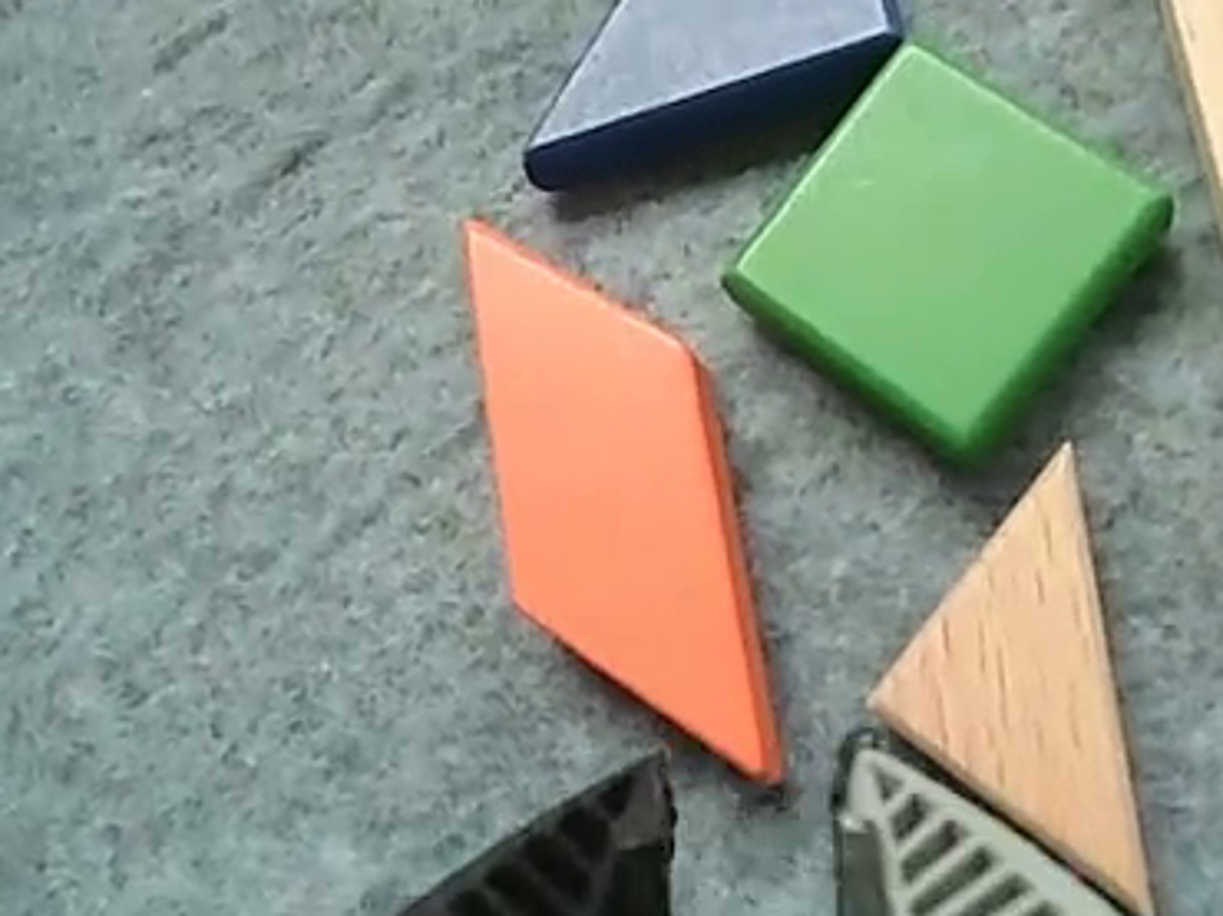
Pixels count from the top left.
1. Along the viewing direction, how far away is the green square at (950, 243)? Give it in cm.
16.0 centimeters.
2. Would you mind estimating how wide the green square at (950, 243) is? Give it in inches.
1.4 inches.
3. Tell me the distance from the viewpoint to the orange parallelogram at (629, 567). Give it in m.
0.161 meters.
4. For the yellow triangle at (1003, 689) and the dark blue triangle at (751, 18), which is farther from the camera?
The dark blue triangle.
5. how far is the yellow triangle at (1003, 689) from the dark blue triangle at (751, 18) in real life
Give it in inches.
3.3 inches.
